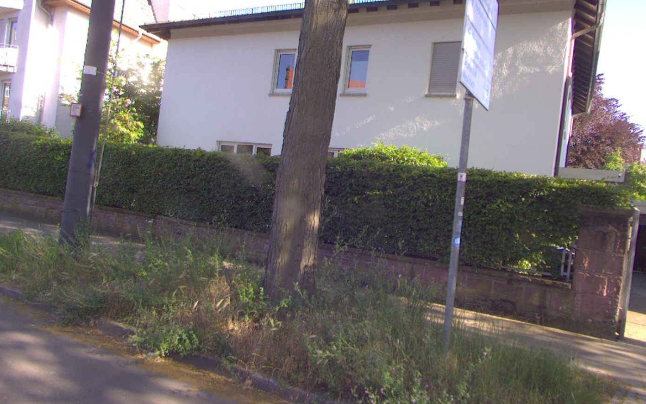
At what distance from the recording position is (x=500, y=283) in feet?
22.6

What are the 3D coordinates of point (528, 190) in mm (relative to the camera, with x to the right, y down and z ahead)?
(3098, -165, 6755)

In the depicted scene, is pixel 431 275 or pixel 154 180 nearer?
pixel 431 275

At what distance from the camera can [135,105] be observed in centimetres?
1785

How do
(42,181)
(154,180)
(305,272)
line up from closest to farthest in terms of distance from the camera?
(305,272) < (154,180) < (42,181)

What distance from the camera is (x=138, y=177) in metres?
10.8

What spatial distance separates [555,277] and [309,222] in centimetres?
418

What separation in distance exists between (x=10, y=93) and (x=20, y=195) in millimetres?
11032

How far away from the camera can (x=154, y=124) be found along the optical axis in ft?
64.4

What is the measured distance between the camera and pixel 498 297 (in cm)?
688

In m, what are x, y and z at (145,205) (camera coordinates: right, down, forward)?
(-4.10, 0.07, 10.80)

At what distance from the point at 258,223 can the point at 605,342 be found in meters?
6.51

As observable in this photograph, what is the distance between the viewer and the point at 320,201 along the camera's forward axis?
191 inches

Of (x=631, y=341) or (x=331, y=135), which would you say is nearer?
(x=331, y=135)

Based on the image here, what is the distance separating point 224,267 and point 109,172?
25.3 feet

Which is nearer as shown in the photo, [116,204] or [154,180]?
[154,180]

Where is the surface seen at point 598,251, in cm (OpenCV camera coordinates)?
(388, 67, 624)

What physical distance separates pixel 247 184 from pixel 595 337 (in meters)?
6.52

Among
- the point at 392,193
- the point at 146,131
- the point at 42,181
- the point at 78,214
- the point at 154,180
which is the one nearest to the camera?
the point at 78,214

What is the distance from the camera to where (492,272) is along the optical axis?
6.93m

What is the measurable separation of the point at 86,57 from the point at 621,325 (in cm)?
870

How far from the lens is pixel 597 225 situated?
247 inches

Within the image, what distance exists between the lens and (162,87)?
2060 cm
